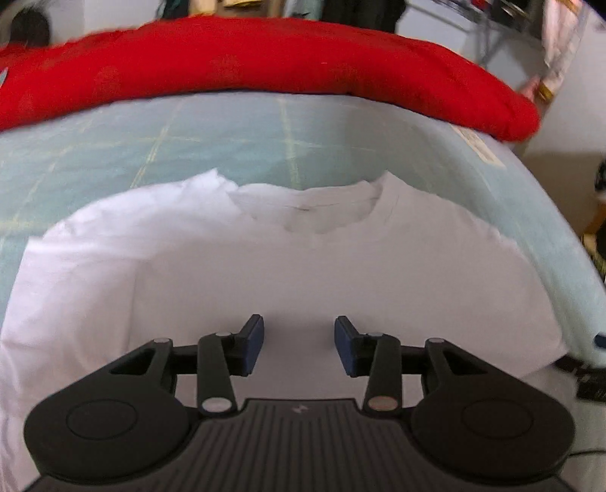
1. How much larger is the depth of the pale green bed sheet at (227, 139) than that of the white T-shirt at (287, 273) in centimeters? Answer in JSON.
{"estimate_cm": 10.8}
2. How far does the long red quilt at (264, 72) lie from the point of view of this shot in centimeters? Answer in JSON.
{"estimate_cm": 36.9}
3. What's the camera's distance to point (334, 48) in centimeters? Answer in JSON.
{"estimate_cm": 37.6}
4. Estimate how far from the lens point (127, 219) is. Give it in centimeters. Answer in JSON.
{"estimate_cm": 19.5}
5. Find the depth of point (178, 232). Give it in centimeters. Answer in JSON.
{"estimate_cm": 19.5}
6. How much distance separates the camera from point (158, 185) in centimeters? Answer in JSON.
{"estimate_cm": 22.3}
